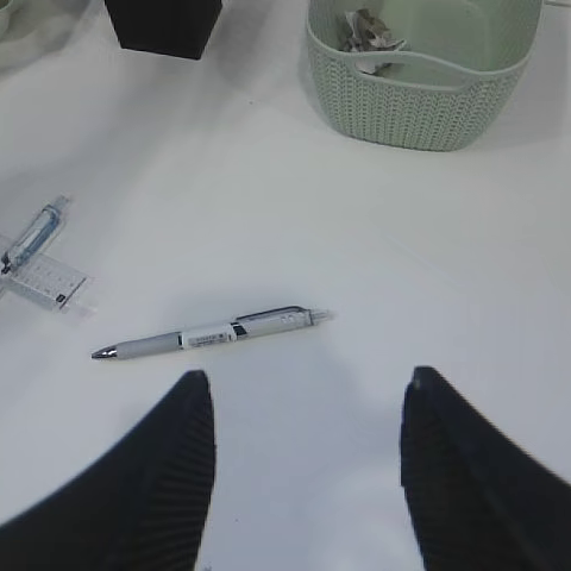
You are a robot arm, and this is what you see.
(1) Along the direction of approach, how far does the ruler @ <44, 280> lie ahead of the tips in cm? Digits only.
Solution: 25.9
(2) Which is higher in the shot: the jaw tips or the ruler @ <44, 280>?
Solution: the ruler @ <44, 280>
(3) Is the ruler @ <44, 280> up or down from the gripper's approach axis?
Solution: down
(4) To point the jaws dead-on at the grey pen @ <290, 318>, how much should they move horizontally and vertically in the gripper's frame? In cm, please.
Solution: left by 0.5, then down by 11.2
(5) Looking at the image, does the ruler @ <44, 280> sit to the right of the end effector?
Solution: no
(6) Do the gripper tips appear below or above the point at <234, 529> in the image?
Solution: above
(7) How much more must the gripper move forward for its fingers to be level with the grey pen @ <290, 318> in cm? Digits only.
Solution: 22.3
